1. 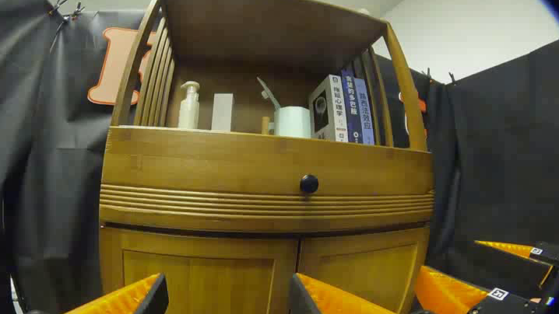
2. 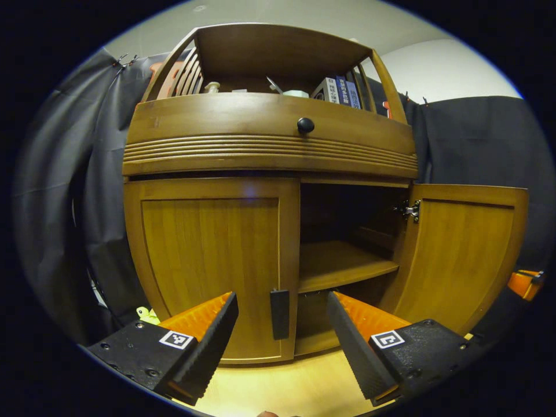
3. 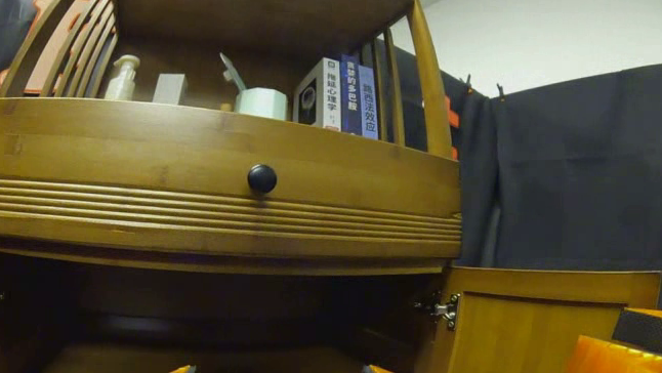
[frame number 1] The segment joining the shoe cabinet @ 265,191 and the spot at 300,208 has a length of 2.1 inches.
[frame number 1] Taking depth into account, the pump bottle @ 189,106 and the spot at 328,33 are 16.3 inches apart.
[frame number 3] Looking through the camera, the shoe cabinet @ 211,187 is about 9.9 inches away.
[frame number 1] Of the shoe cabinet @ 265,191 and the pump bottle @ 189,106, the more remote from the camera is the pump bottle.
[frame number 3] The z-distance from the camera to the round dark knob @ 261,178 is 10.3 inches.
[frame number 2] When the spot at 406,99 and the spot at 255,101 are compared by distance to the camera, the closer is the spot at 255,101.
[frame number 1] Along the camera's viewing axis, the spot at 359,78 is 25.0 inches out.
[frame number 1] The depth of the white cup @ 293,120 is 19.2 inches.
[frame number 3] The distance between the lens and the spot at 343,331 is 20.9 inches.
